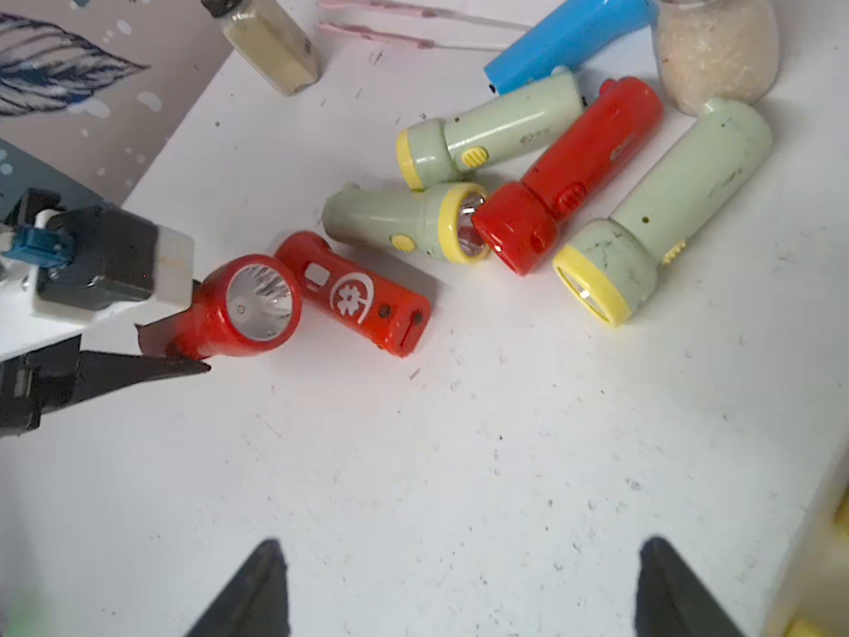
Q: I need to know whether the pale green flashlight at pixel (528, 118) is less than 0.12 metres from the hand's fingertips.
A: No
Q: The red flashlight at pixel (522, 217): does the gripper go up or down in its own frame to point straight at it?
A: Down
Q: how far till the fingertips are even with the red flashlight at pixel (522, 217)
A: 22.5 centimetres
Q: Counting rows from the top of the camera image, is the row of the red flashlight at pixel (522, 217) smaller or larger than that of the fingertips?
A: Smaller
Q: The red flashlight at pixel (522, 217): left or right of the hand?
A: Right
